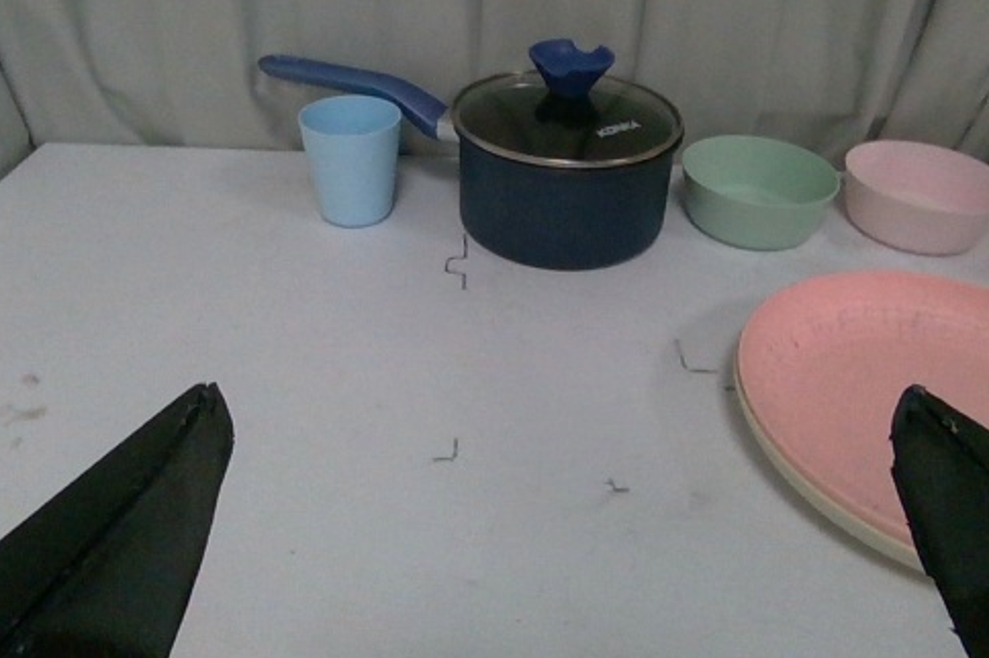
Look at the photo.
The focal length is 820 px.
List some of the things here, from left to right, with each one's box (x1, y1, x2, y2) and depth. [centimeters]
- dark blue saucepan: [260, 39, 682, 270]; 55.8 cm
- light blue cup: [298, 96, 403, 227]; 58.0 cm
- green bowl: [680, 135, 840, 249]; 68.4 cm

